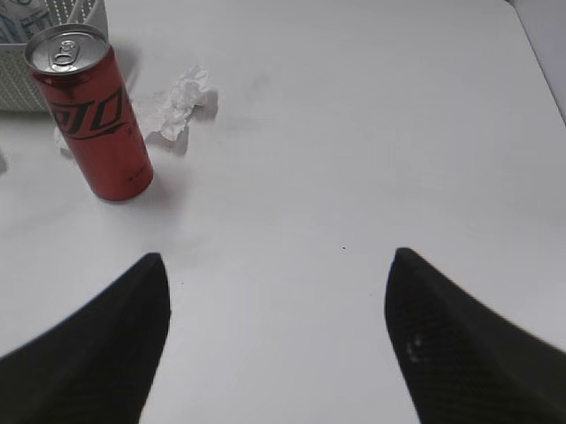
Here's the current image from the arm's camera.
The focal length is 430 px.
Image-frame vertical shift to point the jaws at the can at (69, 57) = up
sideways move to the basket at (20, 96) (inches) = left by 9
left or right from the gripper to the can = left
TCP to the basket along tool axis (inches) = 13
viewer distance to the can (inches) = 11
